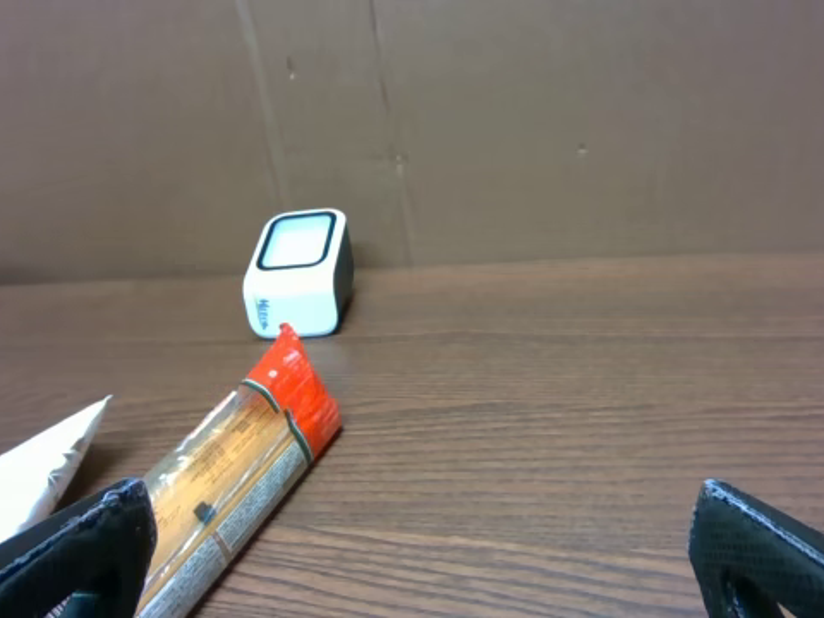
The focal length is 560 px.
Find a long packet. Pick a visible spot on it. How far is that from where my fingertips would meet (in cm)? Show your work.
Where the fingertips would meet: pixel (417, 511), depth ~ 9.5 cm
Long packet: pixel (220, 481), depth ~ 29.7 cm
Forward = object depth - fingertip depth = 29.7 - 9.5 = 20.2 cm
Right of the fingertips ~ -10.6 cm
Down from the fingertips ~ 5.9 cm
Total distance = sqrt(forward**2 + right**2 + down**2) = sqrt(20.2**2 + (-10.6)**2 + 5.9**2) = 23.6 cm
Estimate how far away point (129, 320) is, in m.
0.638
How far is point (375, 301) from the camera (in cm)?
59.0
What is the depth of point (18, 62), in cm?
66.7
